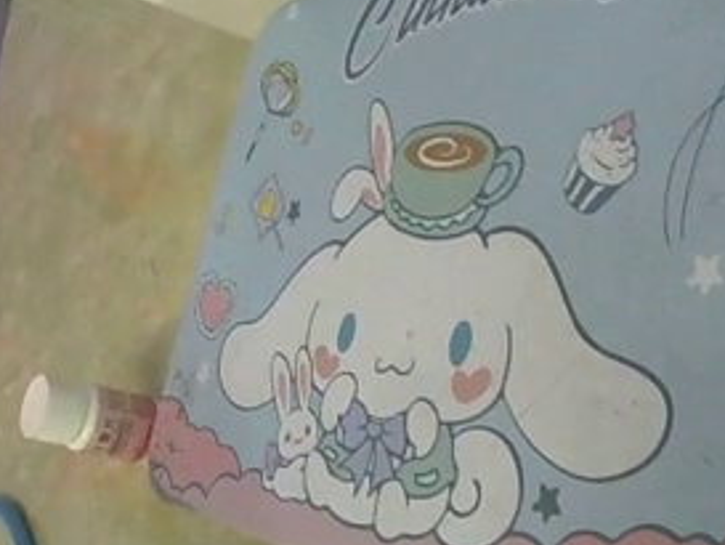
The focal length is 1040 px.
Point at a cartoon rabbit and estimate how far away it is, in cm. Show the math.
Pixel: (285, 458)
Edge pixels: (287, 498), (298, 350)
Span in the image = √((298 - 287)² + (498 - 350)²) = 148 px
Physical span ≈ 3.2 cm
Distance = focal length × physical span / span in the image = 1040 × 3.2 / 148 = 22.5 cm
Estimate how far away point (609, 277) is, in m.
0.16
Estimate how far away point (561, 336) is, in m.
0.17
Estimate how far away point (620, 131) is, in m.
0.16
